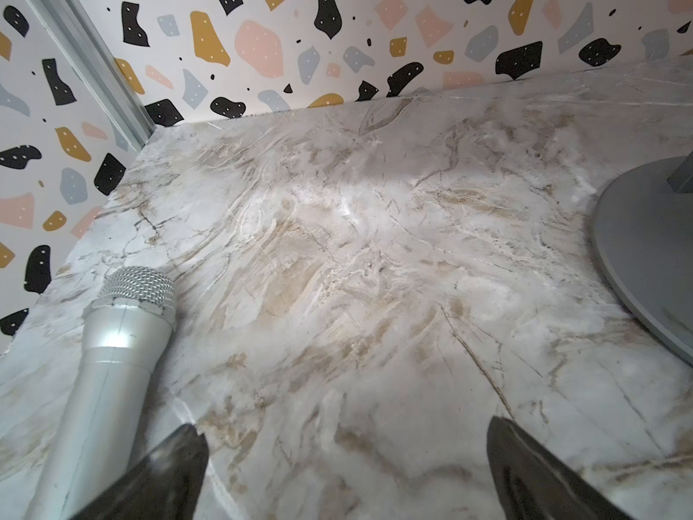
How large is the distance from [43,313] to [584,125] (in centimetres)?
51.6

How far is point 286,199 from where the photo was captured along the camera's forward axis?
28.0 cm

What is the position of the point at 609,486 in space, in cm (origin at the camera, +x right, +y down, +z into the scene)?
(12.0, 9.7, 12.8)

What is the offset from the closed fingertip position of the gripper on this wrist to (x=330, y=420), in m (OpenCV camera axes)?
(-0.009, 0.030, 0.065)

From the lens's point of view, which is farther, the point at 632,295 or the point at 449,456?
the point at 632,295

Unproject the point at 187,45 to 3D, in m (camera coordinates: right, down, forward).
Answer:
(-0.196, -0.247, 0.368)

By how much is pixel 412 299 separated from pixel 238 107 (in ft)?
1.227

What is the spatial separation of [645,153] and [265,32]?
0.411m

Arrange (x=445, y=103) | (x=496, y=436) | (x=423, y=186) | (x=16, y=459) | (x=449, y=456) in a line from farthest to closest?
1. (x=445, y=103)
2. (x=423, y=186)
3. (x=16, y=459)
4. (x=449, y=456)
5. (x=496, y=436)

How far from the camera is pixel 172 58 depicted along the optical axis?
1.242 ft

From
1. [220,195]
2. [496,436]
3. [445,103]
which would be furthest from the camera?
[445,103]

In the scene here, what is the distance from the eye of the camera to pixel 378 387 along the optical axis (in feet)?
0.544

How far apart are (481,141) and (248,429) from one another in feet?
1.017

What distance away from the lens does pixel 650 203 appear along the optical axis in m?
0.211

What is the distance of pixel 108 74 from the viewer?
0.371m

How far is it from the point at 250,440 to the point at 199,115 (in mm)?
424

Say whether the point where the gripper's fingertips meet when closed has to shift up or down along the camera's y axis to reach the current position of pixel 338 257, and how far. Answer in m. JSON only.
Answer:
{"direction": "up", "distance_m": 0.055}

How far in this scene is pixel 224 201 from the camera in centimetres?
29.1

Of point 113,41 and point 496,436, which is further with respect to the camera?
point 113,41

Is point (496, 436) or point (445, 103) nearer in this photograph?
point (496, 436)

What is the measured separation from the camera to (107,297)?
172 millimetres

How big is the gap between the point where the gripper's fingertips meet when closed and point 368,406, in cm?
7.2

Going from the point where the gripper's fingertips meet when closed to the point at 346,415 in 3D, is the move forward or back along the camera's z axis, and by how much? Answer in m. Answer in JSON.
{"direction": "forward", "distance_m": 0.065}

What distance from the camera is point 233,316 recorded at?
0.677ft

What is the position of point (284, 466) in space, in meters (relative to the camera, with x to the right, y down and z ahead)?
(-0.032, 0.100, 0.147)

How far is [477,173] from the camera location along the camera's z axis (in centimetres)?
26.9

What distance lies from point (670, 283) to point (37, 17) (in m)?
0.596
